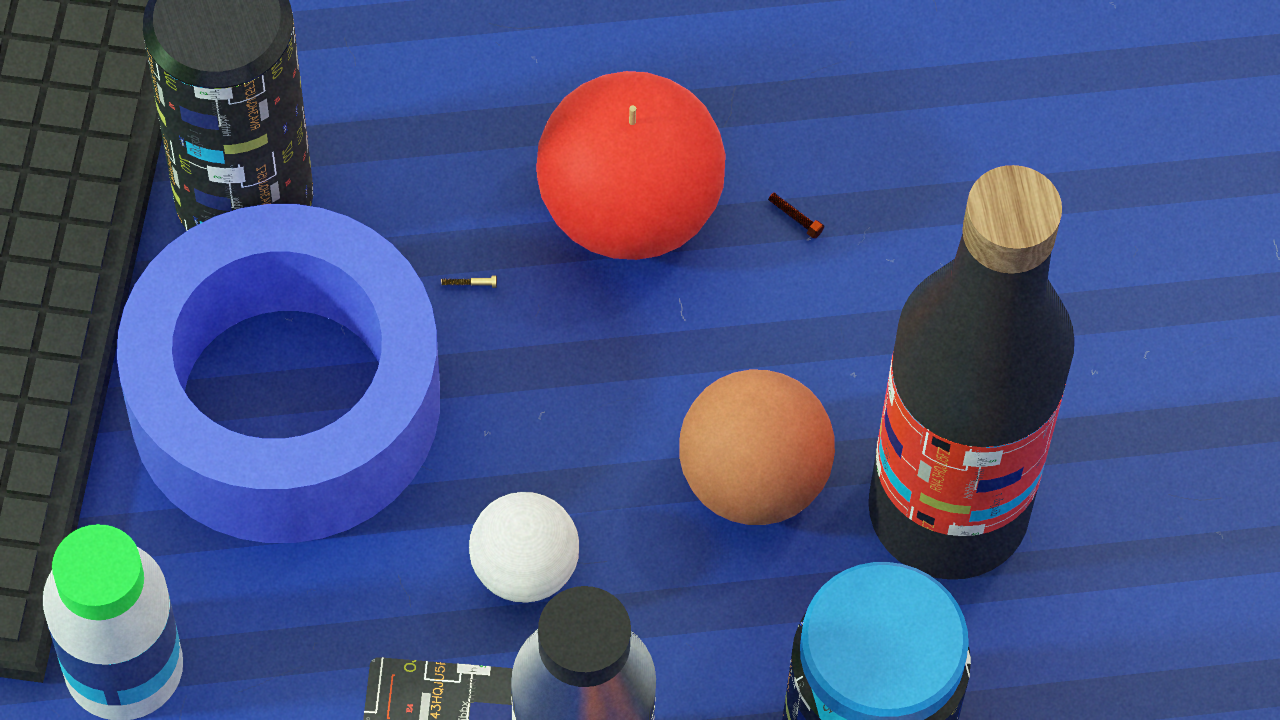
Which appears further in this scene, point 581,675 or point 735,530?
point 735,530

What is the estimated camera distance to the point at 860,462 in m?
1.45

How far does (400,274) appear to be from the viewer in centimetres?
142.4

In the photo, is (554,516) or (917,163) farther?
(917,163)

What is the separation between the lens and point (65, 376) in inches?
56.62

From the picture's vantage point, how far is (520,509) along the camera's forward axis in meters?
1.39

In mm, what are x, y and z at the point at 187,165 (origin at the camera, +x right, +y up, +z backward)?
(-165, 71, -1423)

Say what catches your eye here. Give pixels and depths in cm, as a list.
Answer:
- ball (524, 547): 138.8 cm
- can (228, 104): 137.4 cm

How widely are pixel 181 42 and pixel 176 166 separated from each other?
79 mm

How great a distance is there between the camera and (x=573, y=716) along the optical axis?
1.27 meters

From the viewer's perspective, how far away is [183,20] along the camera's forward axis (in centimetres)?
137.0

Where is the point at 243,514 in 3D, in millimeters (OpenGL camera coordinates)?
(-143, -56, -1408)

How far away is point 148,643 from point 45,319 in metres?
0.16

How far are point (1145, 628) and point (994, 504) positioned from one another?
0.298 feet

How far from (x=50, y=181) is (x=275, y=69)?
144 millimetres

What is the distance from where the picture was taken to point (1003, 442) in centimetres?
132.3

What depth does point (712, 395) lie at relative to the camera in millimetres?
1404

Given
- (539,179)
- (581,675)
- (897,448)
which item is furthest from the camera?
(539,179)
